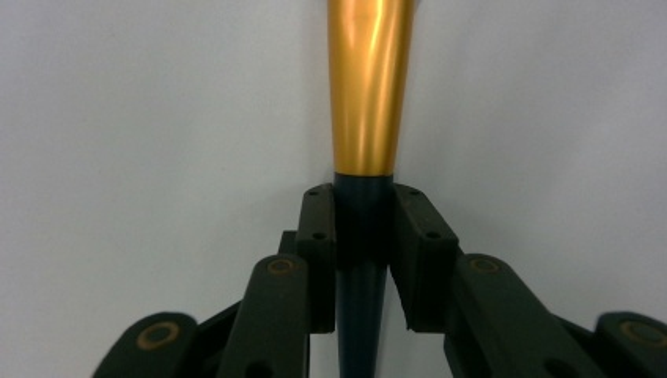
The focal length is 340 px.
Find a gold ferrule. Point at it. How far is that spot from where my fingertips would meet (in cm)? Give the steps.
Where the fingertips would meet: pixel (362, 211), depth ≈ 11.4 cm
Gold ferrule: pixel (368, 22), depth ≈ 7.9 cm
Ahead = object depth − fingertip depth = 7.9 − 11.4 = -3.5 cm
Right of the fingertips ≈ -0.1 cm
Down from the fingertips ≈ -4.6 cm
Total distance = √(ahead² + right² + down²) = √((-3.5)² + (-0.1)² + (-4.6)²) = 5.8 cm
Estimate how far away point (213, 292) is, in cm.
11.9
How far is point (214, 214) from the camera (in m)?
0.112
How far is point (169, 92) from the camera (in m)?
0.104
